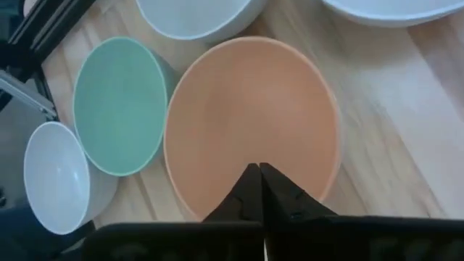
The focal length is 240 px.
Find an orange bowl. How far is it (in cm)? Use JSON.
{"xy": [254, 111], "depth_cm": 25.2}
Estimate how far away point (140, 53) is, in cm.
27.2
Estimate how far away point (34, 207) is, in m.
0.341
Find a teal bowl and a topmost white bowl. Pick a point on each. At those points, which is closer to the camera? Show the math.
Teal bowl: pixel (127, 79), depth ≈ 30.2 cm
Topmost white bowl: pixel (206, 20), depth ≈ 25.7 cm
Compare the depths: 25.7 < 30.2
Closer to the camera: topmost white bowl
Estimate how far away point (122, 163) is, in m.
0.264
